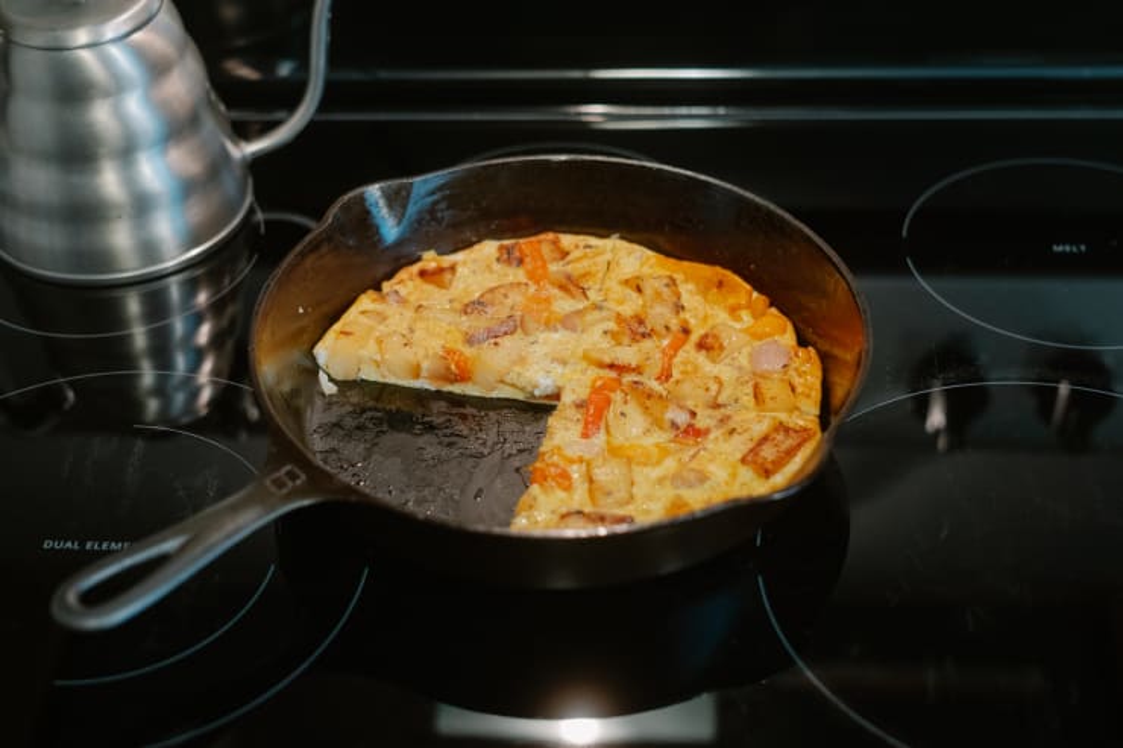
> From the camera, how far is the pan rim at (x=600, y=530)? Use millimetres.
Somewhere near 692 mm.
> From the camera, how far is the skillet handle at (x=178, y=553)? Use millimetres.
Somewhere near 668 mm.
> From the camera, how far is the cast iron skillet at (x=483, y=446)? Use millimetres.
Somewhere near 849 mm.
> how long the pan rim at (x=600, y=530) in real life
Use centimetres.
I'd guess 25.4 cm.
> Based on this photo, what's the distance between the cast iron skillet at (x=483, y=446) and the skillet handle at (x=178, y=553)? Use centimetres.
Close to 21.3 cm.
